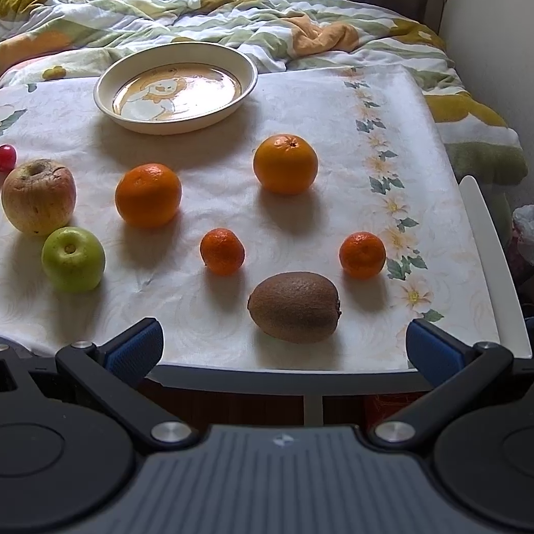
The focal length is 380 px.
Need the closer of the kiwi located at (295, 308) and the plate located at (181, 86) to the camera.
kiwi
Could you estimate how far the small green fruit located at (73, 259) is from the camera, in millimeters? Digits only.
239
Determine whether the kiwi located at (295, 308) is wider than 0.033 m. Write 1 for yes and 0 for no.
1
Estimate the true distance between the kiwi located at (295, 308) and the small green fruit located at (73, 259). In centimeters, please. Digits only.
15.7
